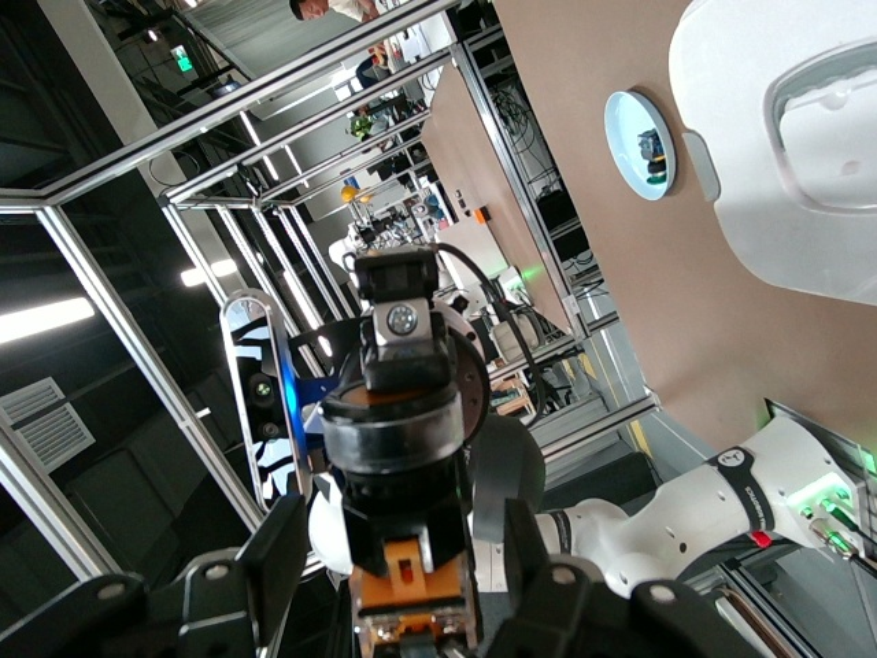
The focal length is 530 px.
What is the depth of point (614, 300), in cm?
143.6
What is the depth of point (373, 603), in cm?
15.4
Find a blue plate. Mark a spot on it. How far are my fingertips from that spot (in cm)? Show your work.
Where the fingertips would meet: pixel (406, 524), depth ≈ 16.4 cm
Blue plate: pixel (632, 115), depth ≈ 83.9 cm
Ahead = object depth - fingertip depth = 83.9 - 16.4 = 67.5 cm
Right of the fingertips ≈ 31.4 cm
Down from the fingertips ≈ -40.2 cm
Distance = √(ahead² + right² + down²) = √(67.5² + 31.4² + (-40.2)²) = 84.6 cm
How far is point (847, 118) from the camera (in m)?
0.31
